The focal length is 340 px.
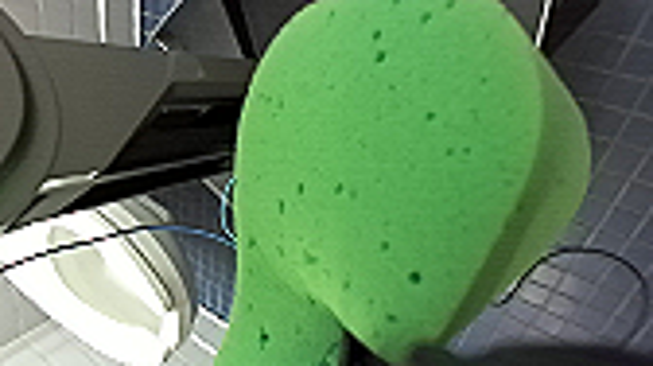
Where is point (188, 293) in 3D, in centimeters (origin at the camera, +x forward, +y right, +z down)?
(72.8, -27.7, 23.2)

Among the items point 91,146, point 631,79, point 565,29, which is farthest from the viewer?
point 631,79

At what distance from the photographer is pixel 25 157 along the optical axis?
0.426 feet

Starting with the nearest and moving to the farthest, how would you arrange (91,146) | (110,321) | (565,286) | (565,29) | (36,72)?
(36,72), (91,146), (565,29), (565,286), (110,321)

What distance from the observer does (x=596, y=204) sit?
62.0cm

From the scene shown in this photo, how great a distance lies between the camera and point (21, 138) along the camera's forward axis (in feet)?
0.42

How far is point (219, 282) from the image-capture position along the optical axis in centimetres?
116.3

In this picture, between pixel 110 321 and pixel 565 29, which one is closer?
pixel 565 29

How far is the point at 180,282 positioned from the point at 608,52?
2.909 feet

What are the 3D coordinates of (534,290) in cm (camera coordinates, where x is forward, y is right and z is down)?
(71.5, 46.0, 22.0)

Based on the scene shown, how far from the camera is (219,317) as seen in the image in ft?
4.05

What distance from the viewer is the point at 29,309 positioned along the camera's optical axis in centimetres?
102.4

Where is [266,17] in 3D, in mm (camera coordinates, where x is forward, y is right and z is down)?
(547, -82, -272)

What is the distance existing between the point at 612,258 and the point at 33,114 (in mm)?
844

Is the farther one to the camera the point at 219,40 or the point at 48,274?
the point at 48,274

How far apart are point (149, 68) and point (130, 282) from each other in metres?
0.83

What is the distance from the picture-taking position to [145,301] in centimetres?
84.8

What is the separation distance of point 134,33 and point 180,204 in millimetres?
555

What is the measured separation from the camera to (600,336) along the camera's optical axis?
2.219 feet

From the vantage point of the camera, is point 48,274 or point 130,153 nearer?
point 130,153

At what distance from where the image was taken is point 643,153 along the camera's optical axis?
0.57 metres

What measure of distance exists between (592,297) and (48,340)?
1.46m

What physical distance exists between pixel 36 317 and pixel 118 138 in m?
1.23
